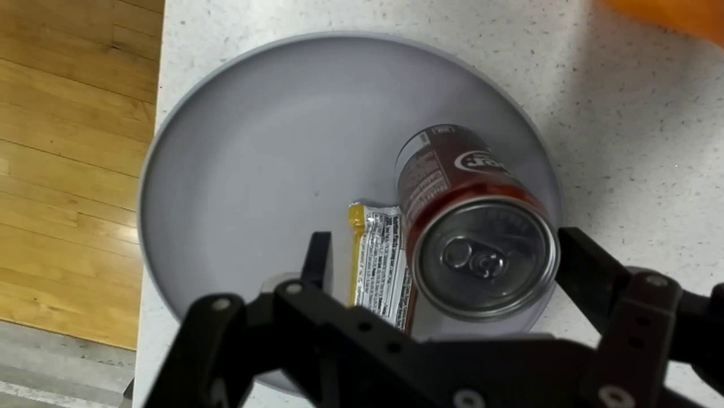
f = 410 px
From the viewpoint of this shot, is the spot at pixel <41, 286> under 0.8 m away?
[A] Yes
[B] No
[B]

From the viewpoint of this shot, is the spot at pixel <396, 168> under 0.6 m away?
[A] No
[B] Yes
[B]

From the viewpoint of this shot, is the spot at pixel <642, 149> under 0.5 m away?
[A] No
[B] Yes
[B]

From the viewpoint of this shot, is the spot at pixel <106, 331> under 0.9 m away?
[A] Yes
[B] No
[B]

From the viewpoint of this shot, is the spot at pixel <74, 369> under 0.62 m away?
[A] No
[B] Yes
[A]

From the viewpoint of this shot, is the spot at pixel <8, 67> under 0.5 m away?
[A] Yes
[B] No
[B]

